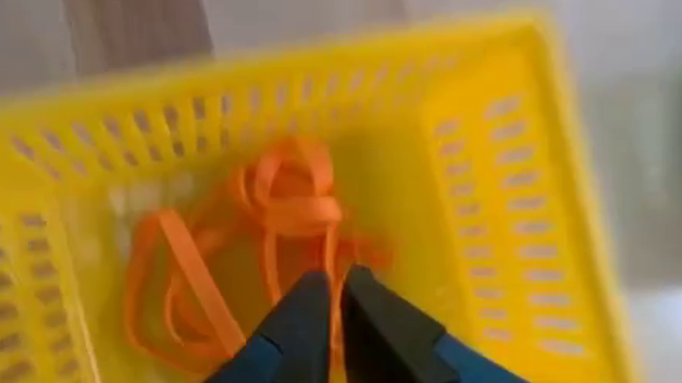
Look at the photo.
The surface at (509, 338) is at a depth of 164 mm.
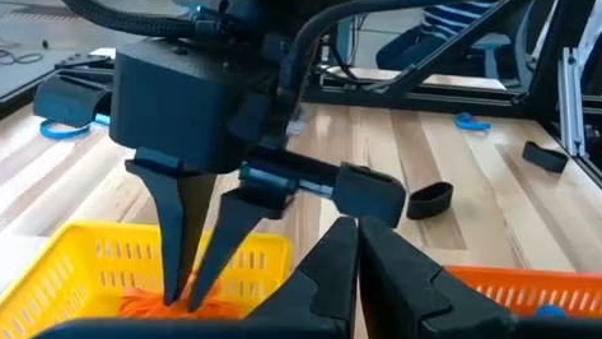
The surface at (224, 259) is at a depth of 206 mm.
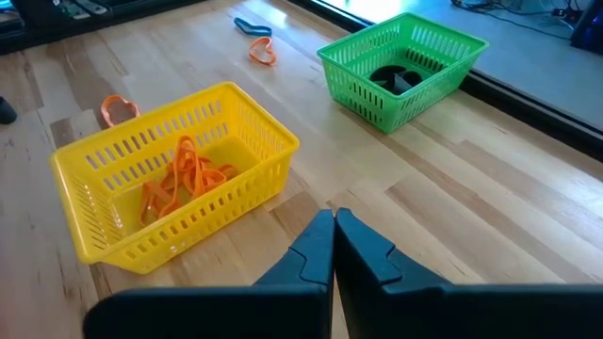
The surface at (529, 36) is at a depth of 2189 mm.
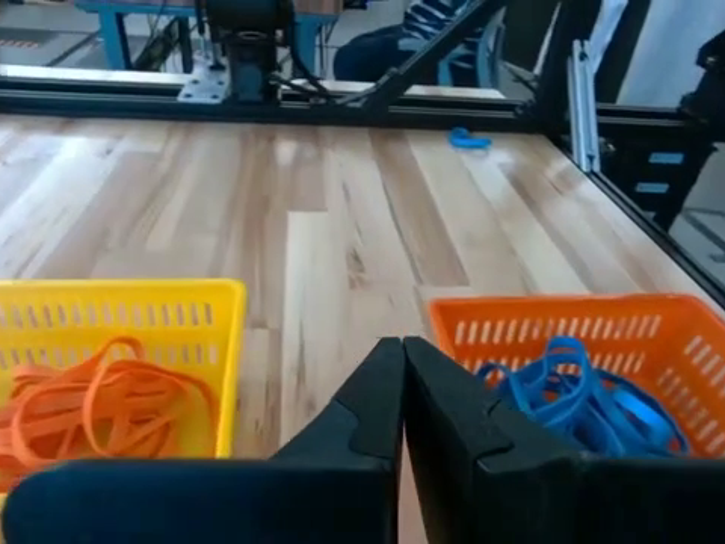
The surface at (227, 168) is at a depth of 474 mm.
